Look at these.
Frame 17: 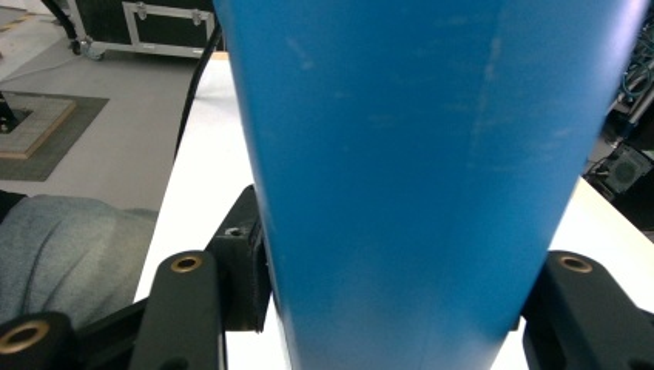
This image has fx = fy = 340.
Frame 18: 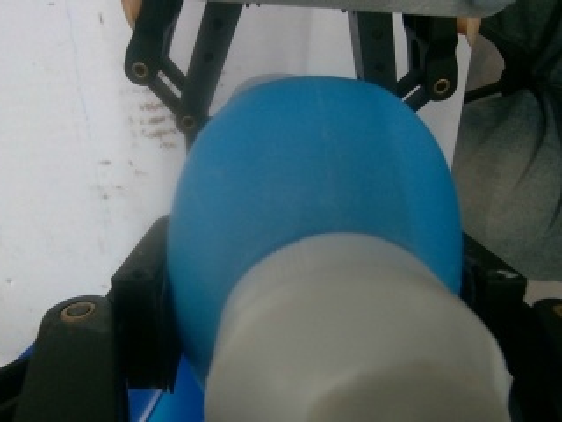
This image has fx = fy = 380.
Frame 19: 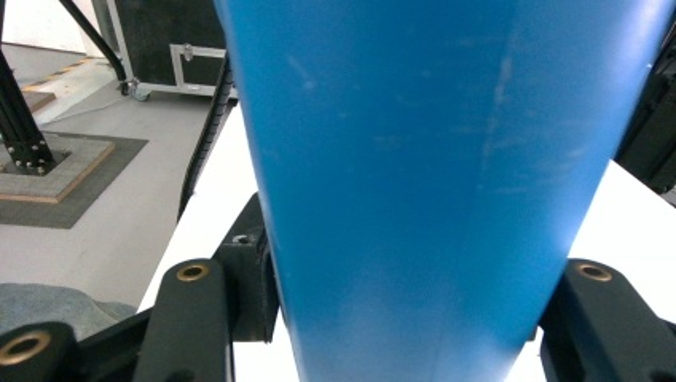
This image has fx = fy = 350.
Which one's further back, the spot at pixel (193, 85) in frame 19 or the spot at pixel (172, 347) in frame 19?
the spot at pixel (193, 85) in frame 19
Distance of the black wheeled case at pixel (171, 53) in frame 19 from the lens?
1.670 metres
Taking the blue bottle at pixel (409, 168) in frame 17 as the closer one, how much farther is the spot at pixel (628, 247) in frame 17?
0.341 metres
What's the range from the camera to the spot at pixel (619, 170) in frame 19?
0.478 metres
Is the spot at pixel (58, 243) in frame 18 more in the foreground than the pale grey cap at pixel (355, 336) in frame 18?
no
